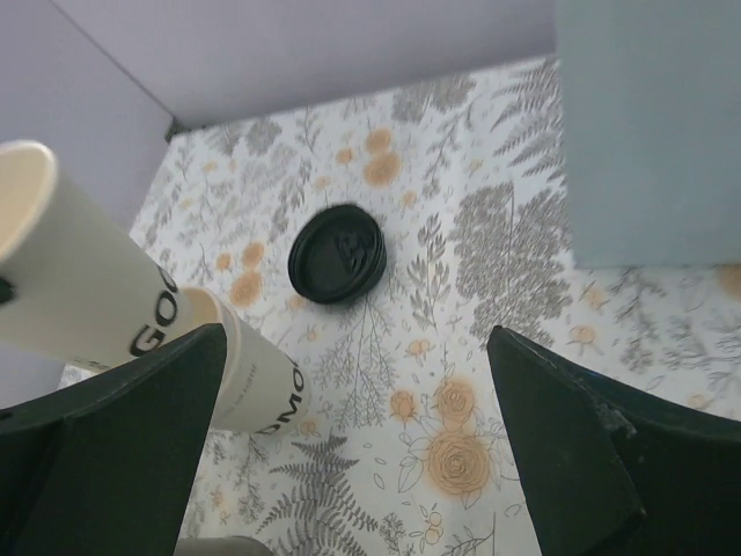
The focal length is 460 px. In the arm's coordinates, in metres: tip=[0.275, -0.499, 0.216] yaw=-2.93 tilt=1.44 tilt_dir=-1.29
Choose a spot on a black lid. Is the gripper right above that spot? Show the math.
Black lid: pixel (338, 251)
Going straight down, the gripper lands at: (479, 448)
Offset right in the picture ~ -0.100 m
Offset up in the picture ~ 0.170 m
Picture right, in the arm's axes = (cos(yaw), sin(yaw)) = (cos(-2.93), sin(-2.93)) = (-0.978, -0.210)
Picture up, in the arm's axes = (-sin(yaw), cos(yaw)) = (0.210, -0.978)
Move = offset right * picture right + offset up * picture up = -0.100 * (-0.978, -0.210) + 0.170 * (0.210, -0.978) = (0.134, -0.145) m
Target = tip + move = (0.275, -0.499) + (0.134, -0.145) = (0.409, -0.644) m
Distance to move = sqrt(0.134**2 + (-0.145)**2) = 0.197 m
Lined up (within 0.02 m)? 0.197 >= 0.02, so no
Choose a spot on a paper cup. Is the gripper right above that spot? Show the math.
Paper cup: pixel (86, 301)
Going straight down, the gripper lands at: (479, 448)
Offset right in the picture ~ -0.120 m
Offset up in the picture ~ 0.029 m
Picture right, in the arm's axes = (cos(yaw), sin(yaw)) = (cos(-2.93), sin(-2.93)) = (-0.978, -0.210)
Picture up, in the arm's axes = (-sin(yaw), cos(yaw)) = (0.210, -0.978)
Move = offset right * picture right + offset up * picture up = -0.120 * (-0.978, -0.210) + 0.029 * (0.210, -0.978) = (0.123, -0.003) m
Target = tip + move = (0.275, -0.499) + (0.123, -0.003) = (0.398, -0.502) m
Distance to move = sqrt(0.123**2 + (-0.003)**2) = 0.123 m
Lined up (within 0.02 m)? 0.123 >= 0.02, so no
